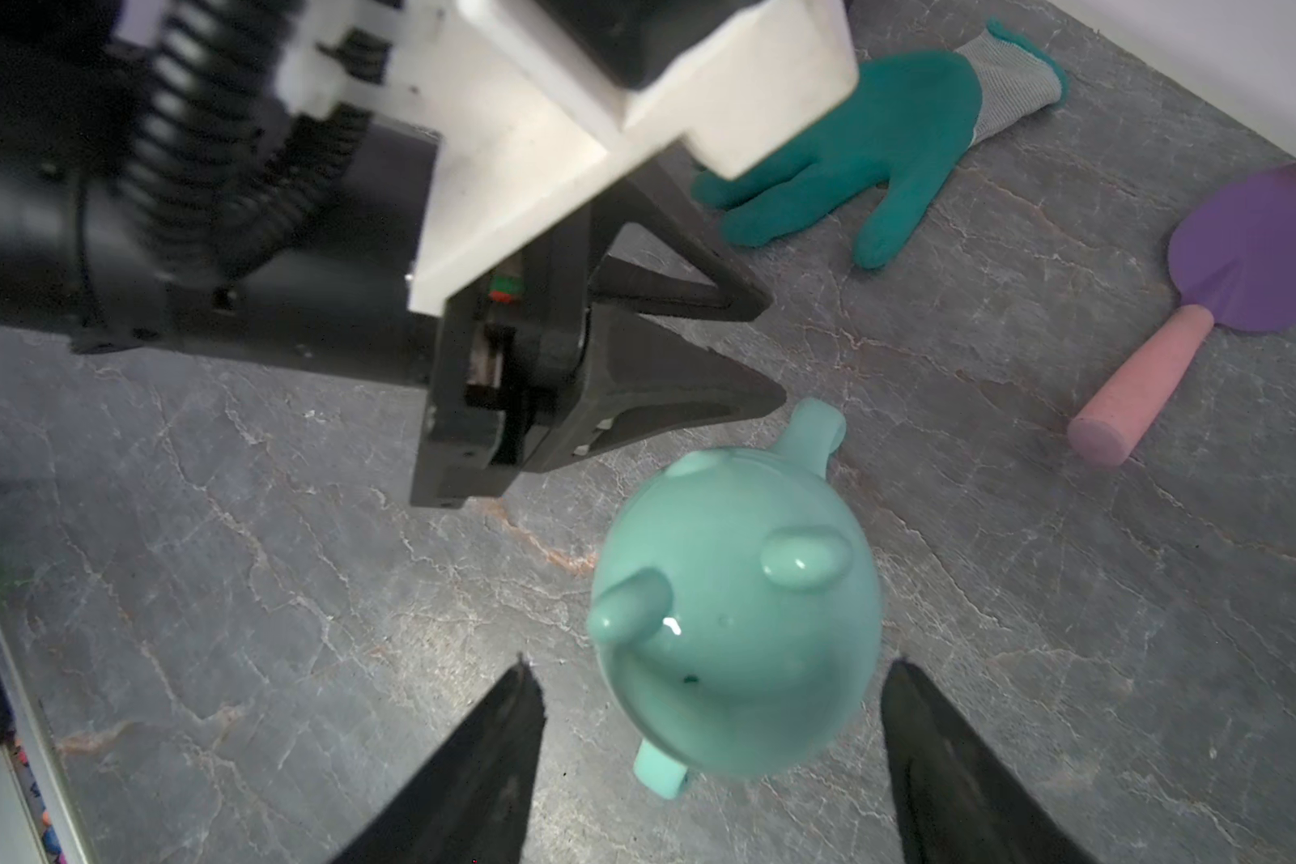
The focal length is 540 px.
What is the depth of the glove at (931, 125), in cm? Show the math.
True span: about 21.1 cm
Edge pixels: (749, 247), (1041, 52)
Apparent span = sqrt((1041 - 749)^2 + (247 - 52)^2) = 351 px
Distance = focal length * true span / apparent span = 540 * 21.1 / 351 = 32.5 cm
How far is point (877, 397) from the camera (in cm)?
29.5
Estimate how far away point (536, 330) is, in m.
0.111
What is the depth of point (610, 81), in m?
0.074
